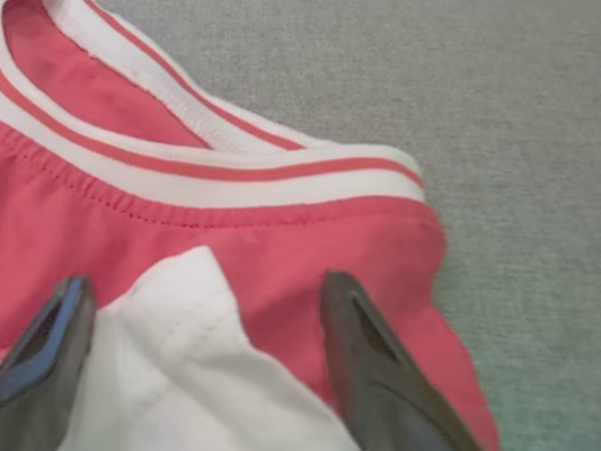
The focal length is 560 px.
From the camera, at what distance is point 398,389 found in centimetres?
8.4

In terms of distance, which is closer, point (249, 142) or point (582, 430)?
point (582, 430)

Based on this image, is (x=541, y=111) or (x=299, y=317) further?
(x=541, y=111)

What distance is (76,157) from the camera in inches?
5.18

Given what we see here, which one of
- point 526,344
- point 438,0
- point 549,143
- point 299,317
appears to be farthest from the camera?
point 438,0

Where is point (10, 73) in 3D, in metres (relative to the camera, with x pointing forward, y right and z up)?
(0.146, -0.081, 0.043)

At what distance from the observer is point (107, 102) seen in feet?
0.49

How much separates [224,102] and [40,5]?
0.08 metres

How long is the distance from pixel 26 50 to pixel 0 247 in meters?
0.08

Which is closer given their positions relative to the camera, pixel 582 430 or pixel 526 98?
pixel 582 430

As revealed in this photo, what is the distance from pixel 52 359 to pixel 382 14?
0.18 metres

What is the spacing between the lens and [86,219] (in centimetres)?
12.2

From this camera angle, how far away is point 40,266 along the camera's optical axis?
111 mm

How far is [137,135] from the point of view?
0.14 meters

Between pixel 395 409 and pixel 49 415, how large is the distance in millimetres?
52

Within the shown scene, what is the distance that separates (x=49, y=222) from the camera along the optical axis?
119mm

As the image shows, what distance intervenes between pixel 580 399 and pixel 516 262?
0.03 m

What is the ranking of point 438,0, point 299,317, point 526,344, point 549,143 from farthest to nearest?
point 438,0 → point 549,143 → point 526,344 → point 299,317

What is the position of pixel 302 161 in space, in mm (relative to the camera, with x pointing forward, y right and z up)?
(138, 0, 15)

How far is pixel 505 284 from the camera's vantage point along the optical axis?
142mm

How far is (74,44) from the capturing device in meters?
0.17

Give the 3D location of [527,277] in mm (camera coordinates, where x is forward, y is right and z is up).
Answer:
(143, 53, -13)

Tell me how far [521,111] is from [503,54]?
32mm
